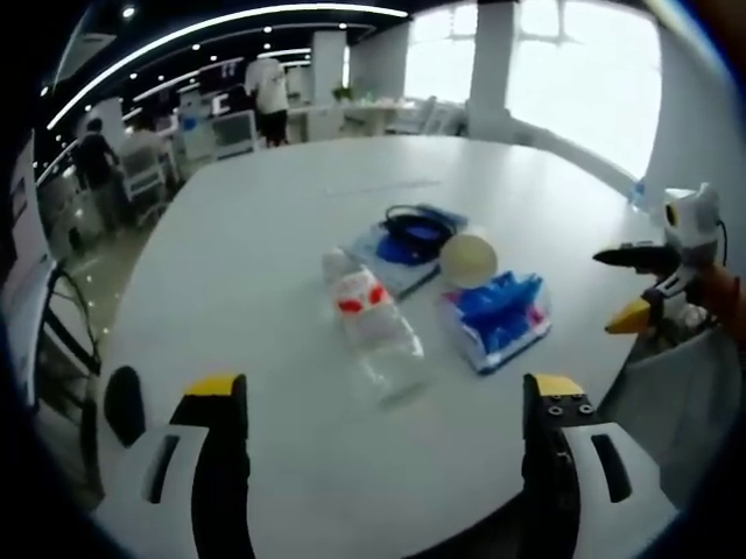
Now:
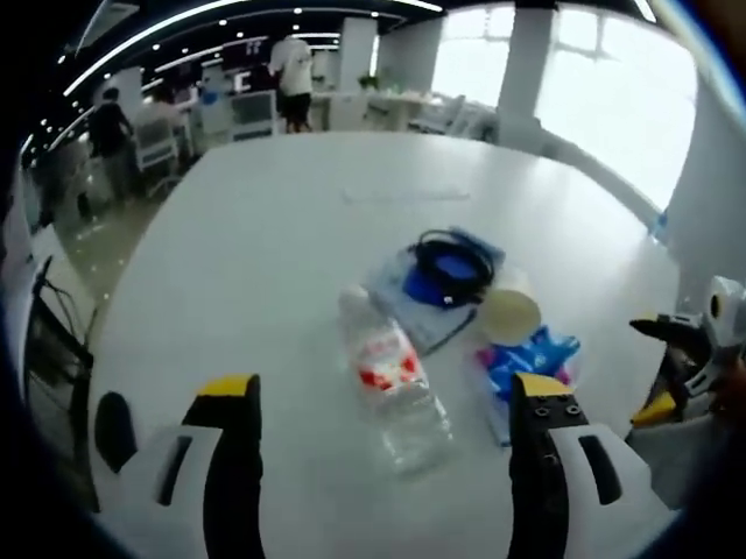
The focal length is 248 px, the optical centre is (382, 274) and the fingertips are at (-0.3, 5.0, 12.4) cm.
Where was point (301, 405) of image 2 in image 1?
[292, 350]
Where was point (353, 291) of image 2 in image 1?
[333, 252]
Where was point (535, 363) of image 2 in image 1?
[501, 300]
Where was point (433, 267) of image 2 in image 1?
[402, 234]
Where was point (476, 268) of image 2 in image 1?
[439, 231]
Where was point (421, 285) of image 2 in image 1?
[392, 250]
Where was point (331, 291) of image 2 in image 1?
[316, 261]
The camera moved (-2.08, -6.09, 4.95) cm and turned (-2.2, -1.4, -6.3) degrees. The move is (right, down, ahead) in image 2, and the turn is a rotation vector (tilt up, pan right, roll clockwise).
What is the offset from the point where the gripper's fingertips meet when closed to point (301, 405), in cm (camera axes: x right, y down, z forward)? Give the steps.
Same point in image 1: (292, 350)
Lens distortion: too large to triangulate
Depth ≈ 19.1 cm
Right of the camera ≈ -7.3 cm
Down from the camera ≈ 11.8 cm
From the fingertips = (right, down, depth) - fingertips = (-7.3, 11.8, 19.1) - (-0.3, 5.0, 12.4) = (-7.0, 6.8, 6.7) cm
If I closed now, would that point be between the fingertips? no
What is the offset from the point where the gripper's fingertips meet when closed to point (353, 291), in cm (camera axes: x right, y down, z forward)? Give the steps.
Same point in image 1: (333, 252)
Lens distortion: small
Without the rotation = (333, 252) rotated by (2.2, 1.4, 6.3) degrees = (342, 238)
Parallax in y = 238 - 291 = -53 px
Pixels from centre = 238 - 274 = -36 px
Depth = (focal length * move down - pixels from centre * move ahead) / parallax = (248 * (-6.09) - (-36) * 4.95) / (-53) = (-1510.32 - (-178.2)) / (-53) = -1332.12 / (-53) = 25.1 cm
Right of the camera = (x - centre x) * depth / focal length = (353 - 382) * 25.1 / 248 = -2.9 cm
Down from the camera = (y - centre y) * depth / focal length = (291 - 274) * 25.1 / 248 = 1.7 cm
From the fingertips = (right, down, depth) - fingertips = (-2.9, 1.7, 25.1) - (-0.3, 5.0, 12.4) = (-2.6, -3.3, 12.7) cm
If I closed now, would that point be between the fingertips? no
